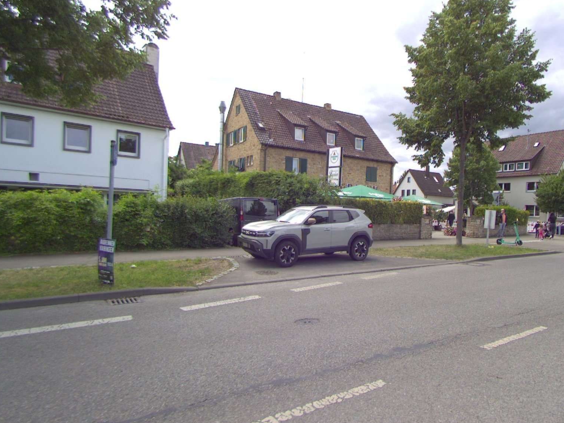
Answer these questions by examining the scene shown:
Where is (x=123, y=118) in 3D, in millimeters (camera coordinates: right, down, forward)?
(-8876, -5041, 21647)

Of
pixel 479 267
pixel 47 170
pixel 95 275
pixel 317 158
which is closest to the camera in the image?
pixel 95 275

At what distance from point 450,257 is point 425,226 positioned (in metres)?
8.85

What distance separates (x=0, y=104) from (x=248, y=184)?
40.3ft

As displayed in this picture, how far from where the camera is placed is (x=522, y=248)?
1418cm

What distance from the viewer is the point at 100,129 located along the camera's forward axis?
21.3 metres

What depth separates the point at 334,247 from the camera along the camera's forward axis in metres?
10.9

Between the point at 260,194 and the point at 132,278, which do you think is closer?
the point at 132,278

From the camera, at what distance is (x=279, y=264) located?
9907 mm

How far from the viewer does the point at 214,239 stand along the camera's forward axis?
1369 cm

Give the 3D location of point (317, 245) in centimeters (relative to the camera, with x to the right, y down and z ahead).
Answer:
(104, 95, 1050)

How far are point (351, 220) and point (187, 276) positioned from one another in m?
5.33

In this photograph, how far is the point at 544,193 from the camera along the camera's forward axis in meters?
40.0

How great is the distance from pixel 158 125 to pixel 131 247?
12.5 meters

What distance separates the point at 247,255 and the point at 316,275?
3.27 m

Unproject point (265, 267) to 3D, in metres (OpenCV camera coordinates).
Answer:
(-0.42, 1.38, 9.52)

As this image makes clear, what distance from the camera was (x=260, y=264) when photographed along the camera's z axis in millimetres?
9861

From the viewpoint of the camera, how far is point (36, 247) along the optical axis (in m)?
11.3

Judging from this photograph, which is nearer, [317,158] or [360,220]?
[360,220]

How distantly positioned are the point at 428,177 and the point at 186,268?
63101 millimetres

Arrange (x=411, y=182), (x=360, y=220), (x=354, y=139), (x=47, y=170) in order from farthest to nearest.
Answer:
(x=411, y=182)
(x=354, y=139)
(x=47, y=170)
(x=360, y=220)

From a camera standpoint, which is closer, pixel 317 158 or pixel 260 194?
pixel 260 194

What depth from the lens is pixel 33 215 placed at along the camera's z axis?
1113 cm
